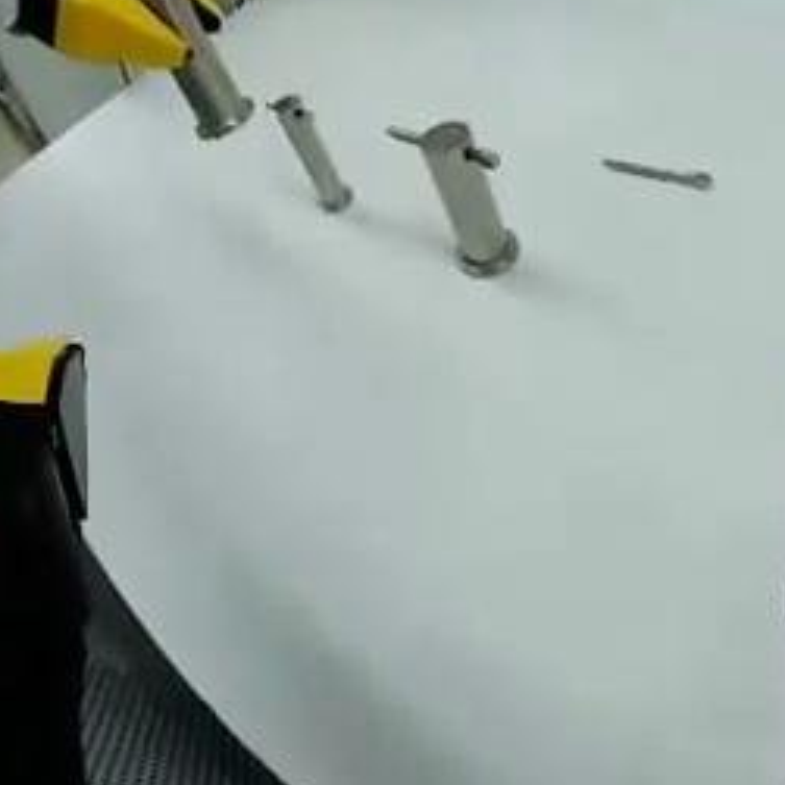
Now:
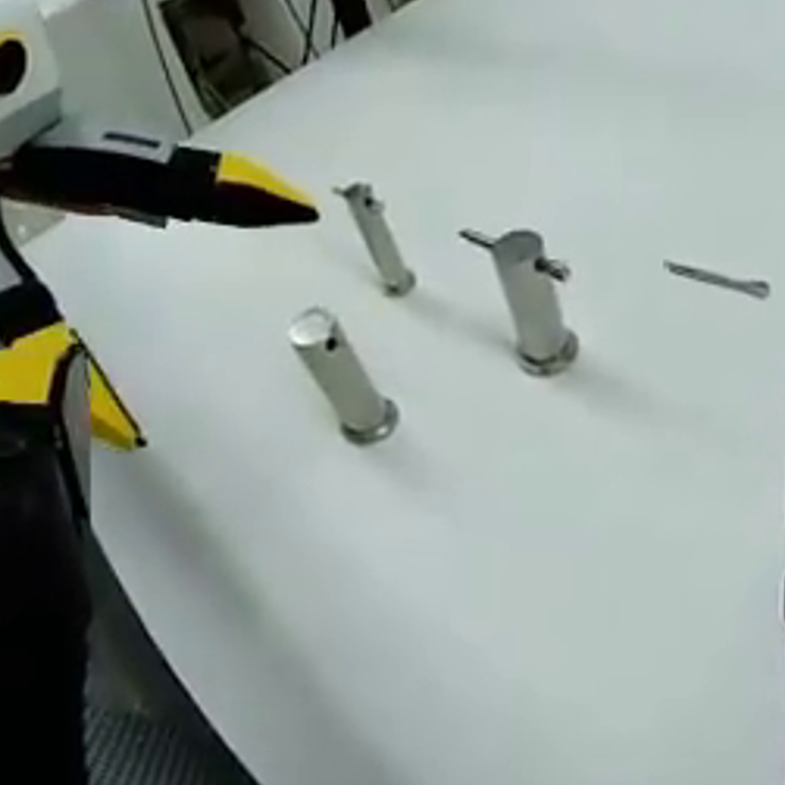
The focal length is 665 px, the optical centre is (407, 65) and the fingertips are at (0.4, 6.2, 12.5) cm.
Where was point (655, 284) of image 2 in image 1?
[594, 181]
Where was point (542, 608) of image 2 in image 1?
[494, 514]
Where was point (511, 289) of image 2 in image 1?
[445, 188]
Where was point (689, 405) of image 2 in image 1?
[634, 299]
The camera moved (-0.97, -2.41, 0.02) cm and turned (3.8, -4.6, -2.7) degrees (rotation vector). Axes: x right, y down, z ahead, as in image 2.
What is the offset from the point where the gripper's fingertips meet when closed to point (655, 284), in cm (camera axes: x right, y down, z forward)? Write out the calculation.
Same point in image 1: (594, 181)
Lens distortion: too large to triangulate
Estimated depth ≈ 27.4 cm
Right of the camera ≈ 11.2 cm
Down from the camera ≈ 9.9 cm
From the fingertips = (right, down, depth) − fingertips = (11.2, 9.9, 27.4) − (0.4, 6.2, 12.5) = (10.8, 3.7, 14.9) cm
Would the fingertips close on that exact spot? no
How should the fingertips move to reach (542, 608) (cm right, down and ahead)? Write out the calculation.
Same point in image 1: (494, 514)
Lens distortion: too large to triangulate
Estimated depth ≈ 15.6 cm
Right of the camera ≈ 4.3 cm
Down from the camera ≈ 17.3 cm
From the fingertips = (right, down, depth) − fingertips = (4.3, 17.3, 15.6) − (0.4, 6.2, 12.5) = (3.9, 11.1, 3.1) cm
Would the fingertips close on that exact spot? no
